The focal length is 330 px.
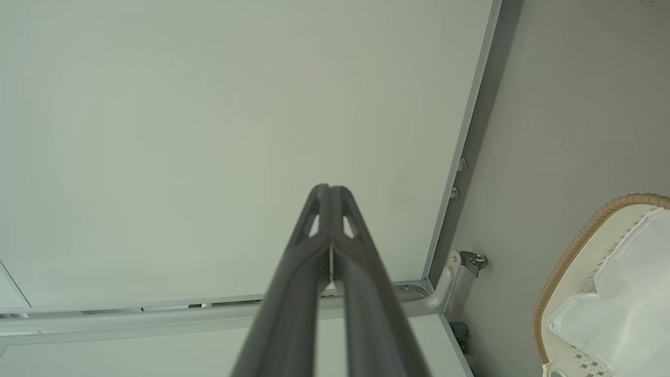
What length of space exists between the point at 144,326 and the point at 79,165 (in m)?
0.438

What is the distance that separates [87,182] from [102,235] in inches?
6.11

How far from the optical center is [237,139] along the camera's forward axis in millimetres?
723

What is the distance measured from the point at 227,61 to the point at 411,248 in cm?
70.3

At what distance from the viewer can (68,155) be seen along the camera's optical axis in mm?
674

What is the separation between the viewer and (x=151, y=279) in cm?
90.3

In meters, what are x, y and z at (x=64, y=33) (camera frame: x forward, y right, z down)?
(0.555, -0.498, -0.285)

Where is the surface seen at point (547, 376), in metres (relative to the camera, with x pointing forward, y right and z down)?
(0.460, 0.284, 0.251)

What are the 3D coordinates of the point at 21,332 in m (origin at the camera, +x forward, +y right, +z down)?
(0.786, -0.788, 0.364)

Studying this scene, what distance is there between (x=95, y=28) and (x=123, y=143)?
0.761 ft

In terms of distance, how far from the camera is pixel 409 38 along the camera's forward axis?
65.3cm

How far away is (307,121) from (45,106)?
0.535m

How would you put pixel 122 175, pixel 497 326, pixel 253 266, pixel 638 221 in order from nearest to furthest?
pixel 638 221 → pixel 122 175 → pixel 497 326 → pixel 253 266

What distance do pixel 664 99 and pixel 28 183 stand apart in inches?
45.31

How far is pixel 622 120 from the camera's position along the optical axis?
487 millimetres

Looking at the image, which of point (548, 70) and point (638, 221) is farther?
point (548, 70)

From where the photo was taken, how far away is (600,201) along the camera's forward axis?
0.536m

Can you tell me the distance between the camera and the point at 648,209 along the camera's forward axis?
13.93 inches

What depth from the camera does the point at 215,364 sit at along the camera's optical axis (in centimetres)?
78.9

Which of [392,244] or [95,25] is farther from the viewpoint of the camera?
[392,244]

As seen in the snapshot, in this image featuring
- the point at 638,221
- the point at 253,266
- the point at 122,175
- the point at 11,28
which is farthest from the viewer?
the point at 253,266

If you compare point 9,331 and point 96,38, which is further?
point 9,331

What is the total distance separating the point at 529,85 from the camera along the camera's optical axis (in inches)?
26.08
